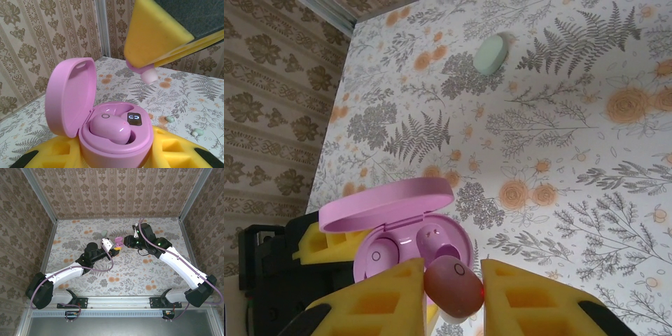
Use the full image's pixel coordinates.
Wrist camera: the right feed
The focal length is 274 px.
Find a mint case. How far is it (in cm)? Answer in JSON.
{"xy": [491, 54], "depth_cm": 41.7}
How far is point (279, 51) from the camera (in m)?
0.643
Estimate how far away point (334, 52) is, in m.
0.755
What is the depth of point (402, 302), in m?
0.065
